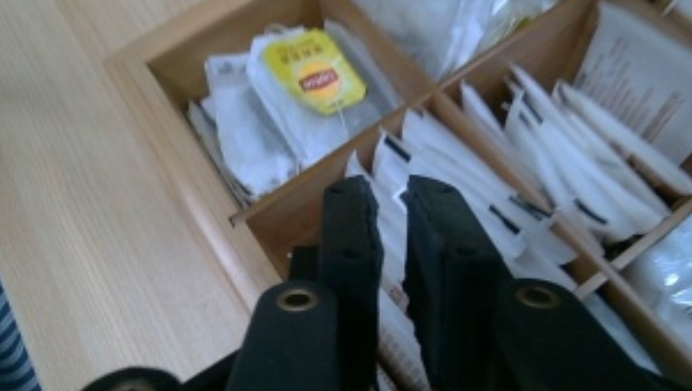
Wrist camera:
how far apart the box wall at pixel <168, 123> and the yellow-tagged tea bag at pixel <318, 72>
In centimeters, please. About 5.2 centimeters
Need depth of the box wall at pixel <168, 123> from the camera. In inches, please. About 6.1 inches
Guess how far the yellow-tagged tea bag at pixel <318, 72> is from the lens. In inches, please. About 6.7 inches
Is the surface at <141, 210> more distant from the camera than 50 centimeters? No
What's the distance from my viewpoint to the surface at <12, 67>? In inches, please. About 10.5 inches
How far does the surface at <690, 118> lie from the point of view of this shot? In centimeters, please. About 15.4 centimeters
